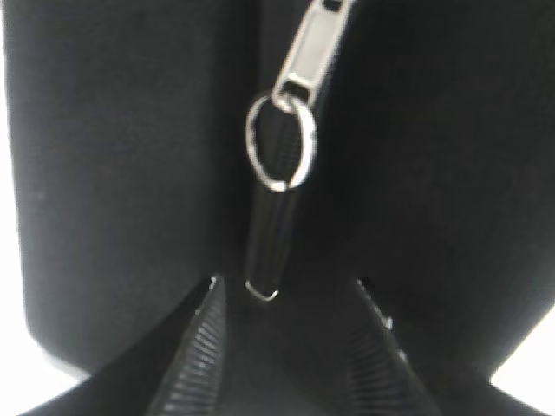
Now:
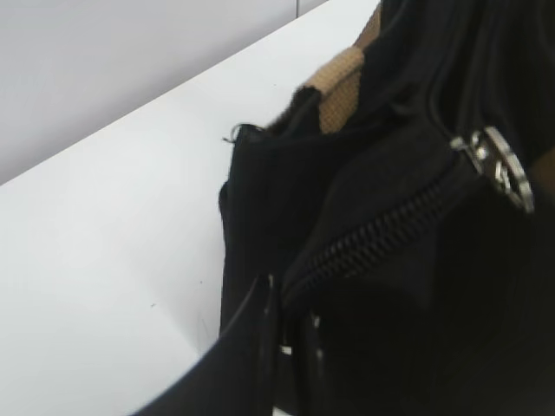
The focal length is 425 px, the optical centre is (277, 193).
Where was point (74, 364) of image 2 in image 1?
out of view
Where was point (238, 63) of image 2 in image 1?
out of view
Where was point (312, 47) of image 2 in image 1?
out of view
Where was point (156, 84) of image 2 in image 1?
out of view
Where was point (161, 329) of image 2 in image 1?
out of view
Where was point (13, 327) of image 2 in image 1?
out of view
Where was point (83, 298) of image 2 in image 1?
out of view
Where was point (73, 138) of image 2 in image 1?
out of view
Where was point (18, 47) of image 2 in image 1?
out of view
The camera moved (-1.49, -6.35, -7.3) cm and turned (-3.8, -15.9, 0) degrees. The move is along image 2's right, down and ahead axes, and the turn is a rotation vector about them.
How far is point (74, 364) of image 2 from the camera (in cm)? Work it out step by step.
Match in image 1: out of view, so can't triangulate
Depth by eye: about 26.1 cm
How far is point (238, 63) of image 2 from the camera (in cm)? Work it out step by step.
Match in image 1: out of view, so can't triangulate
Depth by eye: about 46.5 cm
